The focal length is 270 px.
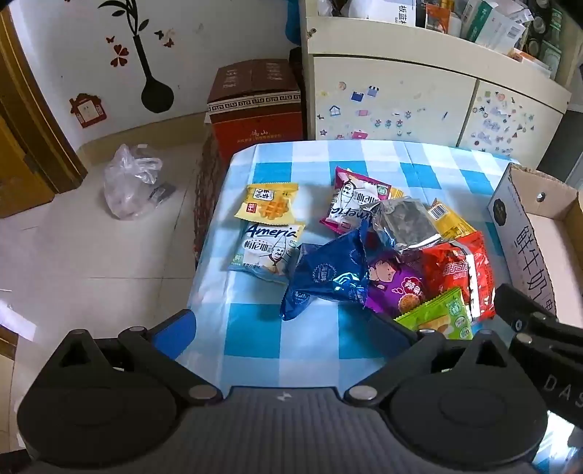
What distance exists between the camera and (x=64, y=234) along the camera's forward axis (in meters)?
0.748

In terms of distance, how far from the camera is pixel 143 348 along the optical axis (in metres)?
0.078

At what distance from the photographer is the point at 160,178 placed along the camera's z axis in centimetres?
74.9

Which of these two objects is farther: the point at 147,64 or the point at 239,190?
the point at 147,64

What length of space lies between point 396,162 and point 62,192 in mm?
1274

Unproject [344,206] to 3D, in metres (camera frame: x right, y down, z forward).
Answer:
(0.069, -0.049, 0.298)

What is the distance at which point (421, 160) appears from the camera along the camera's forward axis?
37.0cm

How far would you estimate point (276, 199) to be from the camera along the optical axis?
32.0 cm

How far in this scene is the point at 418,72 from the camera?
0.292 meters

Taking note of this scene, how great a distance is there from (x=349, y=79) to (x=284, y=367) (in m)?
0.370

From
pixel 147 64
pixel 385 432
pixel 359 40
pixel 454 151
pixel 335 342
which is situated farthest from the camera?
pixel 147 64

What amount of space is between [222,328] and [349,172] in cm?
22.6

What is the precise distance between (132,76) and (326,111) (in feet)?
2.509

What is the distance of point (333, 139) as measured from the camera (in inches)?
16.19

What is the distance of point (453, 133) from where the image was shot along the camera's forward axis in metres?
0.370

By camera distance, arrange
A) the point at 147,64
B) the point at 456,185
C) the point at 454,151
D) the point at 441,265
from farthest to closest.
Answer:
the point at 147,64 > the point at 454,151 > the point at 456,185 > the point at 441,265

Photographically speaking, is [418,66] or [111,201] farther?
[111,201]

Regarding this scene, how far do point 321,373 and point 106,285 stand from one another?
0.646 meters

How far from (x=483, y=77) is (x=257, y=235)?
425 millimetres

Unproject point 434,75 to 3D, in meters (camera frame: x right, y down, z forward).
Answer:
(0.222, -0.256, 0.290)

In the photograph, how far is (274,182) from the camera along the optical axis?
36.5cm

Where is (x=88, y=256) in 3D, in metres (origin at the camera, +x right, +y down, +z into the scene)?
(-0.599, 0.020, 0.679)

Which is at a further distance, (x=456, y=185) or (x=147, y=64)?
(x=147, y=64)
